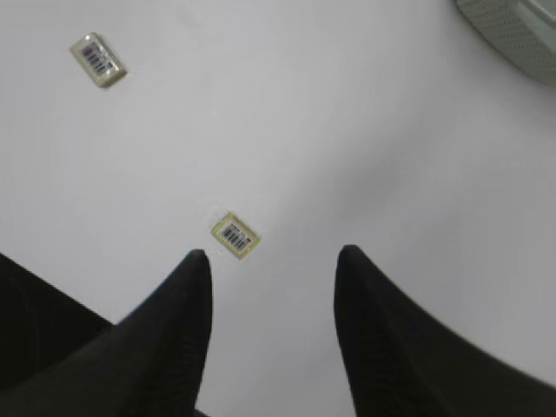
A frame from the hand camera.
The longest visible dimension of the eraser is 3.3 centimetres.
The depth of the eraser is 32.3 centimetres.
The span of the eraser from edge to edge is 2.4 centimetres.
